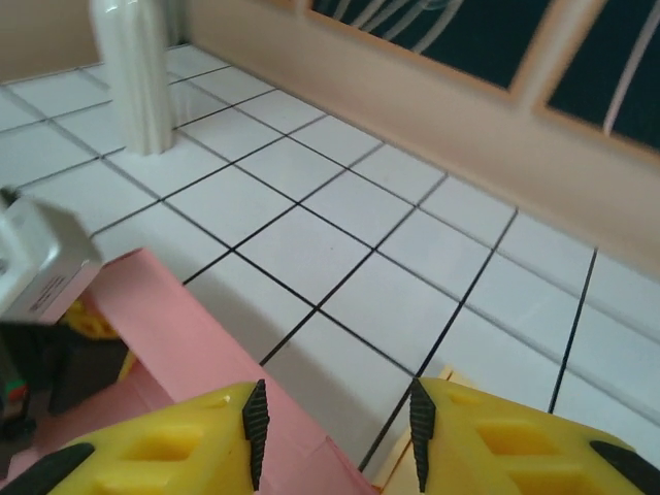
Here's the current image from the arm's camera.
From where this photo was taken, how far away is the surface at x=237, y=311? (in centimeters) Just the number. 33.5
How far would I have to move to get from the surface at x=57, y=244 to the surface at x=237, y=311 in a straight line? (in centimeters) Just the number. 18.3
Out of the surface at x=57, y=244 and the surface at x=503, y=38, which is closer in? surface at x=57, y=244
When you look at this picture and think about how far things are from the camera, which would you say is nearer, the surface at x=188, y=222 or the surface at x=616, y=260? surface at x=188, y=222
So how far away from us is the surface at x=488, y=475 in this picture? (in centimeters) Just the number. 5.5
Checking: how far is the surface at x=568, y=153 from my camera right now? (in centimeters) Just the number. 48.2
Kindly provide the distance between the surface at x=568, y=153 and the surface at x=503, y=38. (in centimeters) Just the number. 15.4
